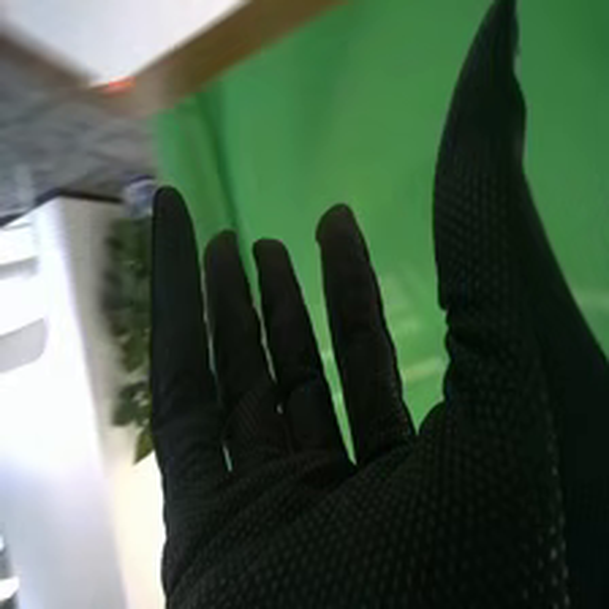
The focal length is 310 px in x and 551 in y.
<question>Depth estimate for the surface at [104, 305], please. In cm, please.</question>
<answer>264.8 cm</answer>
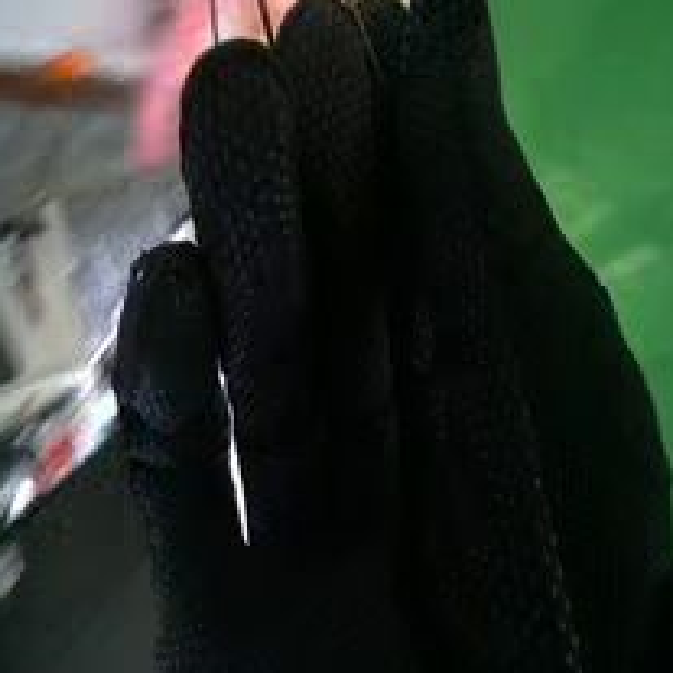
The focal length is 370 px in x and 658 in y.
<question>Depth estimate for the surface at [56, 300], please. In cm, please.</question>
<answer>182.1 cm</answer>
